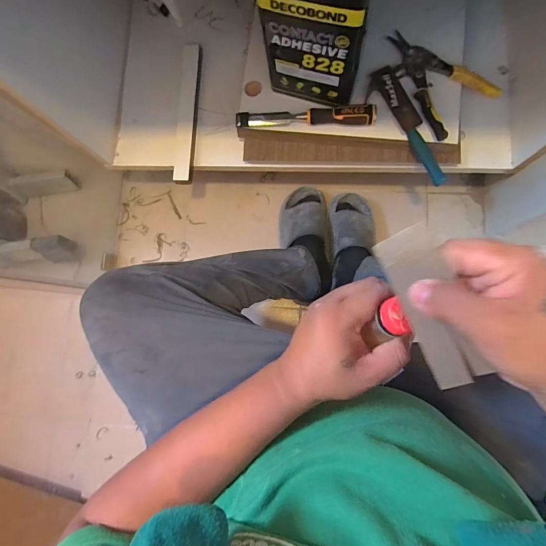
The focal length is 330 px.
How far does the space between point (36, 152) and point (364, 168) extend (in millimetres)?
802

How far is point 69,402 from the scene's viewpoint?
0.88 m

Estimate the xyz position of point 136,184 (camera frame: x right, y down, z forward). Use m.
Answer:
(-0.359, -0.234, 0.884)

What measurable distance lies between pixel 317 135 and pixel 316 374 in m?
0.54

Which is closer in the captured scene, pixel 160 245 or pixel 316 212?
pixel 316 212

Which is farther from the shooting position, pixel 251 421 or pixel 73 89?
pixel 73 89

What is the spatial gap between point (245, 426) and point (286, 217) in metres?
0.56

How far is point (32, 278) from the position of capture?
896 mm

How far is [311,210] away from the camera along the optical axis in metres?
0.76

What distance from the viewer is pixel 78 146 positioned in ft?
2.26

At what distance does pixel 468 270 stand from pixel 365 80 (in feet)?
1.97

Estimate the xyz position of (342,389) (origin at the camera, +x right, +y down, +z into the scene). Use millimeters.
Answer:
(58, 96, 266)

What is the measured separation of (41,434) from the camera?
0.88 metres

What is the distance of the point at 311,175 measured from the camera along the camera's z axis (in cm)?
80.4

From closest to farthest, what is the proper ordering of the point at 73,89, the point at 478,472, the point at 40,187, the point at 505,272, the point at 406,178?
the point at 505,272 < the point at 478,472 < the point at 73,89 < the point at 406,178 < the point at 40,187

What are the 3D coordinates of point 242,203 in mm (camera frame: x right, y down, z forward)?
(-77, -182, 860)

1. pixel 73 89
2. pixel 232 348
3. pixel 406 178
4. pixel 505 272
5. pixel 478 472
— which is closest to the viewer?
pixel 505 272

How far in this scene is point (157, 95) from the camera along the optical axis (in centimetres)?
74.6

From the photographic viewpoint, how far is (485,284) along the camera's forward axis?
0.21 metres

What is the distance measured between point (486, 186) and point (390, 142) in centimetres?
32.3

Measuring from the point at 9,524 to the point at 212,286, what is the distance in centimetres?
76.1

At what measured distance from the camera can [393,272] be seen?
23.5cm

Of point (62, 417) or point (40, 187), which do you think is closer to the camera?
point (62, 417)
